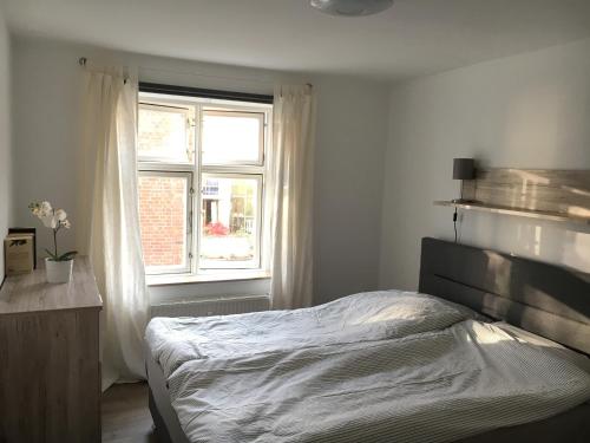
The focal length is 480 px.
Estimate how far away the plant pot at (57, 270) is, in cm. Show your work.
Edges: (45, 270), (72, 270)
True size ≈ 15.4 cm
Apparent size = 72 - 45 = 27 px
Distance = focal length * true size / apparent size = 480 * 15.4 / 27 = 273.8 cm
